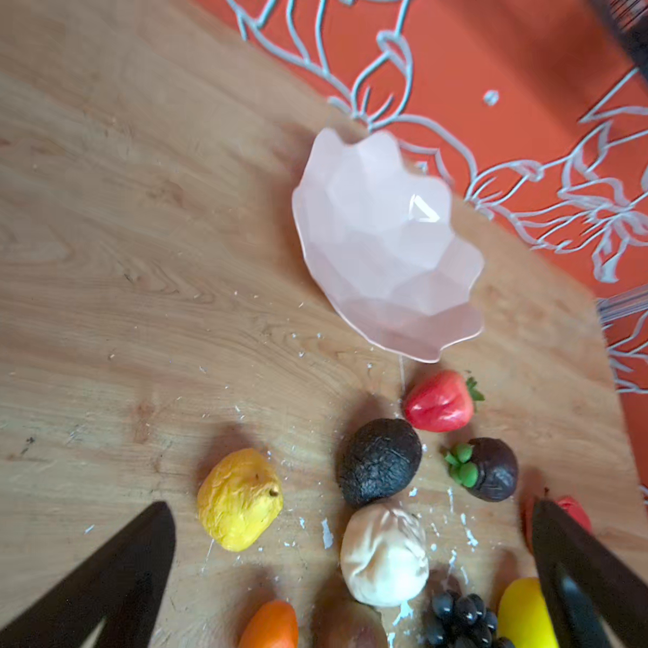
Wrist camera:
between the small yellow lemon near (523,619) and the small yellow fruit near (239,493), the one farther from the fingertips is the small yellow lemon.
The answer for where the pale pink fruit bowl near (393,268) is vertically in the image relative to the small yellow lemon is up.
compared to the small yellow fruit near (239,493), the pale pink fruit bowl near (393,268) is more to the right in this shot.
